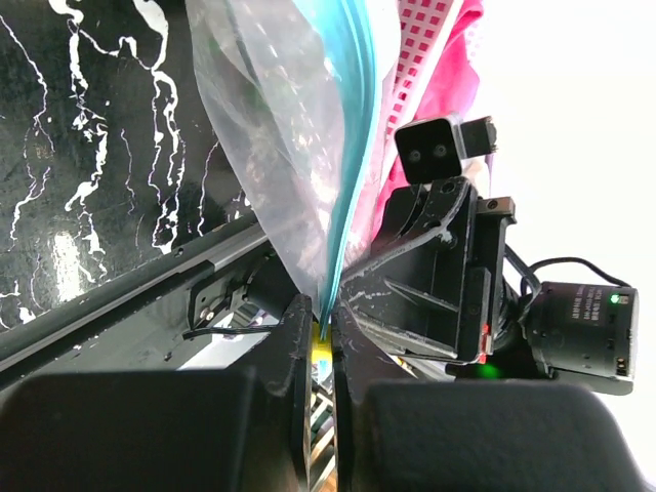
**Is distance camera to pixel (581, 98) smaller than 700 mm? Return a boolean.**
true

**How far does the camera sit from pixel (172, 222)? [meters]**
0.312

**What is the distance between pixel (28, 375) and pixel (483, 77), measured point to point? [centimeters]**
59.6

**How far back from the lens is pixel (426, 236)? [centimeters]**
20.2

